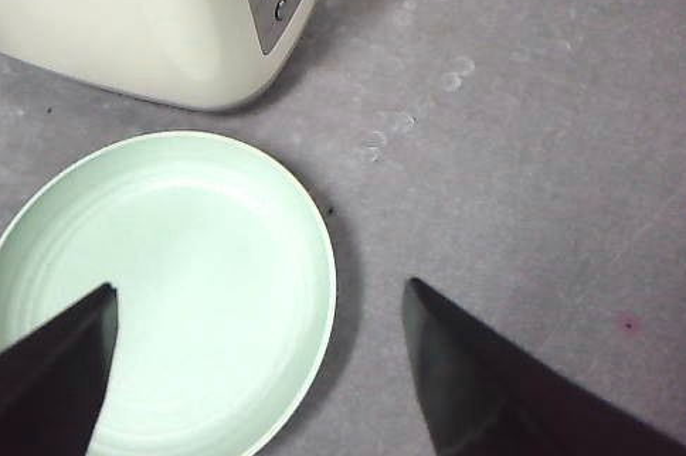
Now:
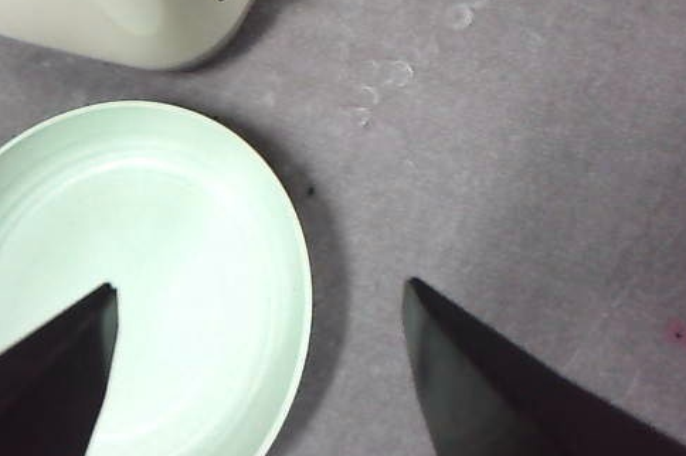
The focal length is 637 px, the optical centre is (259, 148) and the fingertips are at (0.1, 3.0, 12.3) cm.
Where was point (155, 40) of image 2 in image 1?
[208, 84]
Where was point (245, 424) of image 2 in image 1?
[272, 395]
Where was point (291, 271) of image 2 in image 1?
[316, 269]
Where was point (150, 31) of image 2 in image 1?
[206, 77]
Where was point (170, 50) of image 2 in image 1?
[219, 93]
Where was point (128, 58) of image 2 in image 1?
[182, 99]
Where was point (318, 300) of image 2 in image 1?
[338, 295]
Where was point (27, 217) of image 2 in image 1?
[88, 225]
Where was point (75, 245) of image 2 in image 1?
[129, 250]
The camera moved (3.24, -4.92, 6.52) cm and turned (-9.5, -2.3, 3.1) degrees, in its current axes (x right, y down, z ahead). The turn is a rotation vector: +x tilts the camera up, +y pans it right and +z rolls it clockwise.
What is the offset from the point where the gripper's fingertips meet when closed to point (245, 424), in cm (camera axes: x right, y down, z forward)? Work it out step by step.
Same point in image 1: (272, 395)
Lens distortion: small
With the camera's turn undone = (272, 395) rotated by (9.5, 2.3, -3.1) degrees = (306, 279)
Disparity in y = 279 - 424 = -145 px
Pixels from centre = 279 - 148 = 131 px
Depth = (focal length × move down - pixels from centre × move ahead) / disparity = (637 × (-4.92) - 131 × 6.52) / (-145) = (-3134.04 - 854.12) / (-145) = -3988.16 / (-145) = 27.5 cm
Right of the camera = (x - centre x) × depth / focal length = (245 - 259) × 27.5 / 637 = -0.6 cm
Down from the camera = (y - centre y) × depth / focal length = (424 - 148) × 27.5 / 637 = 11.9 cm
Offset = (right, down, depth) - fingertips = (-0.6, 11.9, 27.5) - (0.1, 3.0, 12.3) = (-0.7, 8.9, 15.2) cm
Between the fingers? no
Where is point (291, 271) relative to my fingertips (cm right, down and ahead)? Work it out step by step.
Same point in image 1: (316, 269)
Lens distortion: small
With the camera's turn undone = (316, 269) rotated by (9.5, 2.3, -3.1) degrees = (344, 158)
Disparity in y = 158 - 271 = -113 px
Pixels from centre = 158 - 148 = 10 px
Depth = (focal length × move down - pixels from centre × move ahead) / disparity = (637 × (-4.92) - 10 × 6.52) / (-113) = (-3134.04 - 65.2) / (-113) = -3199.24 / (-113) = 28.3 cm
Right of the camera = (x - centre x) × depth / focal length = (291 - 259) × 28.3 / 637 = 1.4 cm
Down from the camera = (y - centre y) × depth / focal length = (271 - 148) × 28.3 / 637 = 5.5 cm
Offset = (right, down, depth) - fingertips = (1.4, 5.5, 28.3) - (0.1, 3.0, 12.3) = (1.3, 2.5, 16.0) cm
Between the fingers? no
